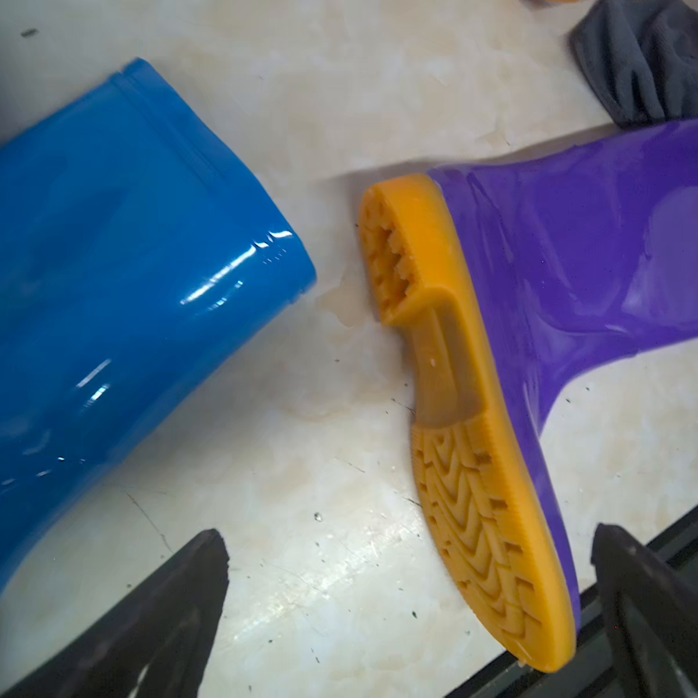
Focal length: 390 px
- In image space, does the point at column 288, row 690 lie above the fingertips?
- No.
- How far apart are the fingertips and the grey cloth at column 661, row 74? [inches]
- About 14.4 inches.
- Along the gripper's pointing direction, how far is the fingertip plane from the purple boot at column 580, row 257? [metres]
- 0.178 metres from the fingertips.
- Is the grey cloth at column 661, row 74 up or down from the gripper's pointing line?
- It's up in the gripper's frame.
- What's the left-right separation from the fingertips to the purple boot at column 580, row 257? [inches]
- 4.4 inches right, more or less.
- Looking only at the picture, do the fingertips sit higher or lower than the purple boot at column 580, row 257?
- In the picture, the fingertips appear lower than the purple boot at column 580, row 257.
